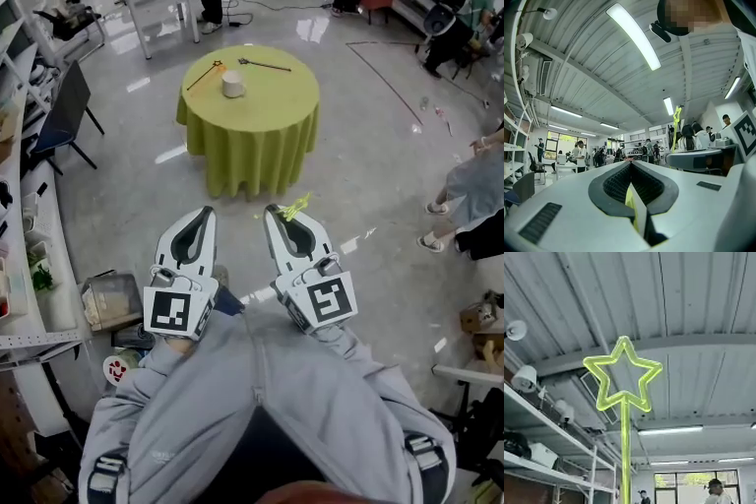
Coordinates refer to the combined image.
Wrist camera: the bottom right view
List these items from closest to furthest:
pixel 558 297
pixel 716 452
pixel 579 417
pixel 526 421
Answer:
1. pixel 526 421
2. pixel 558 297
3. pixel 579 417
4. pixel 716 452

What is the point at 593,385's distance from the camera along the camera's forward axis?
2.404 m

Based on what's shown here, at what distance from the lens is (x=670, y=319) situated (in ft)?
6.519

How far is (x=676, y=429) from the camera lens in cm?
310.6

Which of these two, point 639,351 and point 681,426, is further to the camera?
point 681,426

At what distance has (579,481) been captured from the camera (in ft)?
5.925

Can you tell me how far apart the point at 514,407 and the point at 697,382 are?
2510mm

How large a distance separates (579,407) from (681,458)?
3.775 meters

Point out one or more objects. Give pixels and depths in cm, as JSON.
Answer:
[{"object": "star stick", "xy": [622, 376], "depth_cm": 270.8}]

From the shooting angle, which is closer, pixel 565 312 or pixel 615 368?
pixel 565 312

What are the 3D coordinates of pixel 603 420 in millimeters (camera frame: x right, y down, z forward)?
(-493, 766, 3126)

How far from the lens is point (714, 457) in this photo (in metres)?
4.712

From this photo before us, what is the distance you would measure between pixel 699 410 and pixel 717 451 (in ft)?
7.809

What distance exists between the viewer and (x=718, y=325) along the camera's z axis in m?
1.975

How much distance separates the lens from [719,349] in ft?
6.470

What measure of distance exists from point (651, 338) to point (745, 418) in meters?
2.749

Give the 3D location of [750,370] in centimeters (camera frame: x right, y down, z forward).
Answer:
(182.2, -21.4, 244.2)

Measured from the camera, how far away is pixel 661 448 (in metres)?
4.873
